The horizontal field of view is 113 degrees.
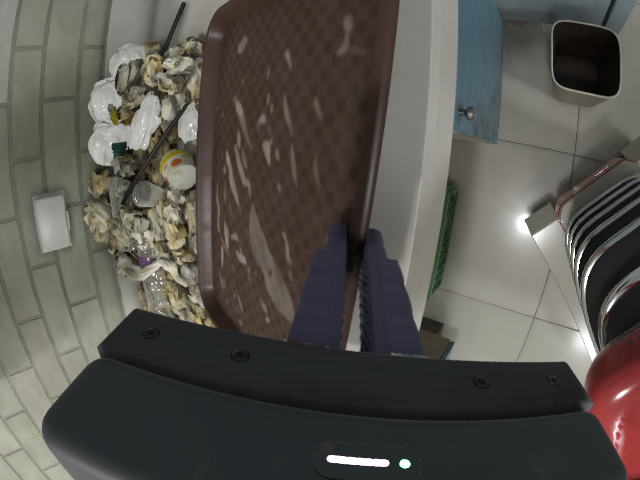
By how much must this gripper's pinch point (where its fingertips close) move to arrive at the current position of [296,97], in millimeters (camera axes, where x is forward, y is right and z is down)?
(26, -39, -112)

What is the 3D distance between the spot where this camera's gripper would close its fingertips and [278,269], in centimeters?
10.6

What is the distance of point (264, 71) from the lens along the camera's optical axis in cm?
26.6

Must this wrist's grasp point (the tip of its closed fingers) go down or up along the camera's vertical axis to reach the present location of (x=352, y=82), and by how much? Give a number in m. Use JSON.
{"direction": "up", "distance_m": 0.101}

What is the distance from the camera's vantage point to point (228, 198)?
0.364 metres

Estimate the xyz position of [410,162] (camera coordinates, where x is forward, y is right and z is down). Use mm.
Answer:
(288, 84, -72)

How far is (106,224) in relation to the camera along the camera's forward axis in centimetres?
52.3

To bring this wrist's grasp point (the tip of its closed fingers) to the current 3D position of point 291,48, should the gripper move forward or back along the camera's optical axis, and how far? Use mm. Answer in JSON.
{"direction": "forward", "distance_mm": 22}

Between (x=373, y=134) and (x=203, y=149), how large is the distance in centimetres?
29.0

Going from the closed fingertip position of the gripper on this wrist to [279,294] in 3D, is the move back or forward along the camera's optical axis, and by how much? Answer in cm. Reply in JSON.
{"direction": "forward", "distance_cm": 8.9}

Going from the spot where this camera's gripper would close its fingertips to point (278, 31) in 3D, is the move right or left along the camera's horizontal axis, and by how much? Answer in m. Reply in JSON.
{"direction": "left", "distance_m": 0.057}

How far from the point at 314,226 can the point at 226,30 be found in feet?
0.906

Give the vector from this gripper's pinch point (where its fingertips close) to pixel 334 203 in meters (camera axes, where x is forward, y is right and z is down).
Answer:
(0.010, -0.012, -0.027)

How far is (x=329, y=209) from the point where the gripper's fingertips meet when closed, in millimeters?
31

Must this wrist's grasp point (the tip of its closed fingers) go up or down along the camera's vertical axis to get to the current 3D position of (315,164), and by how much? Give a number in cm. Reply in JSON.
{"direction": "up", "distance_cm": 5.6}

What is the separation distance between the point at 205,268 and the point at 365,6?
38.5 cm

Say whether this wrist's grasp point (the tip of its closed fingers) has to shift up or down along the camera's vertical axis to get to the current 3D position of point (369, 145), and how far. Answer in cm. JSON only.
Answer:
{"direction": "up", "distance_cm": 5.0}

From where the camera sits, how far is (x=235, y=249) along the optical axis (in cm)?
36.7

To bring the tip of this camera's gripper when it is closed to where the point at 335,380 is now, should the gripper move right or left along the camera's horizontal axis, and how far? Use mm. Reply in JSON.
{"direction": "left", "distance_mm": 18}

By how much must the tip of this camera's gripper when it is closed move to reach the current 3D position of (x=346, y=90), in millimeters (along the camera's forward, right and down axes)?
(-16, -4, -97)
